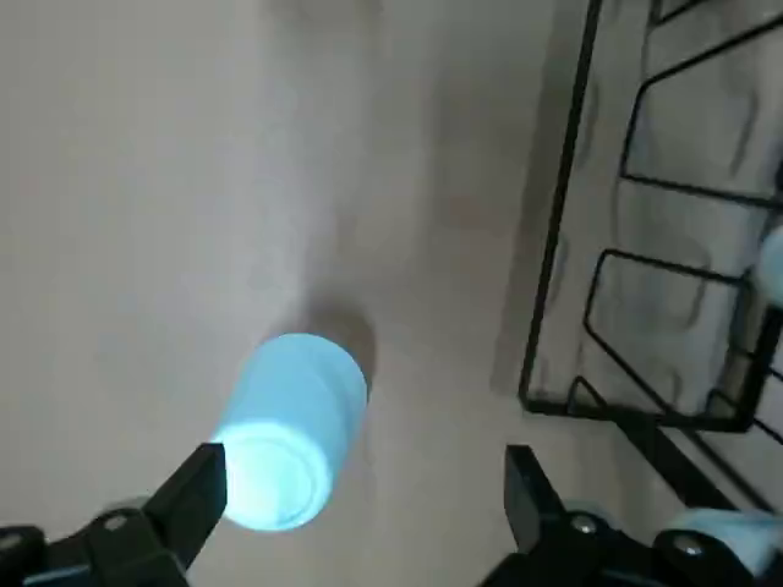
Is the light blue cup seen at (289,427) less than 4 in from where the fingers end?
yep
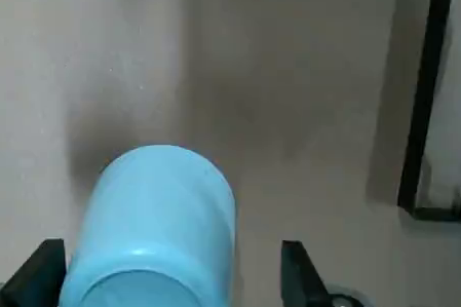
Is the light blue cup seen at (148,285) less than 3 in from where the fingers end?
yep
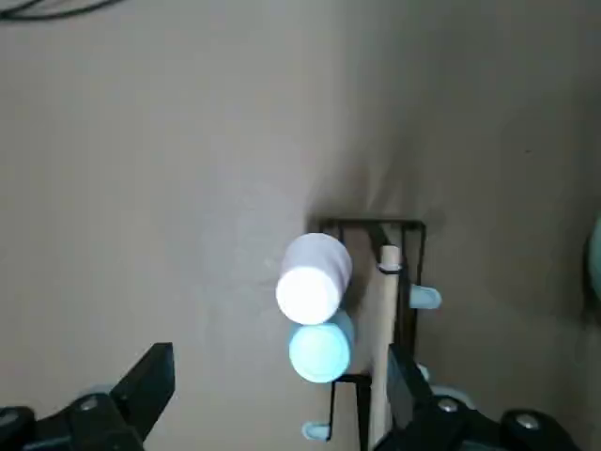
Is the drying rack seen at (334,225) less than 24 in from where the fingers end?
yep
